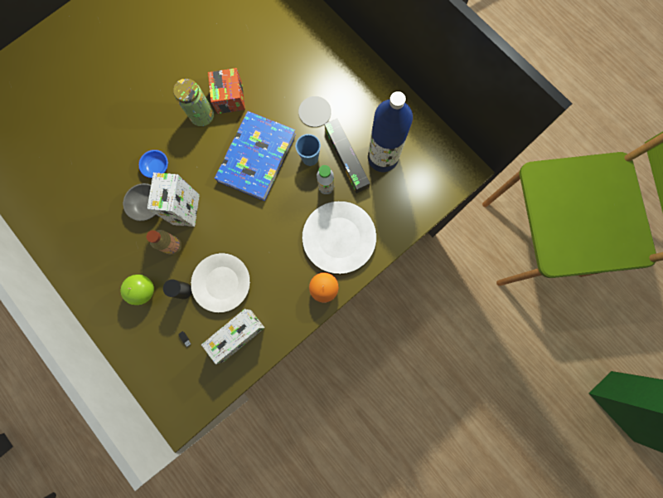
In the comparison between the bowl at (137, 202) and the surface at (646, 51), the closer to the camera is the bowl at (137, 202).
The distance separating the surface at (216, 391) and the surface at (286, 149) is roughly 672 mm.
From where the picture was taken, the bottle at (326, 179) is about 1071 mm away.
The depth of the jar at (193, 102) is 1097 mm.
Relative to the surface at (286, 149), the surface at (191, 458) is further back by 662 mm.
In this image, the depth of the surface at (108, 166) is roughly 1200 mm.
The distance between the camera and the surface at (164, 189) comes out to 1014 mm.
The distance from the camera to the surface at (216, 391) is 1082 mm.
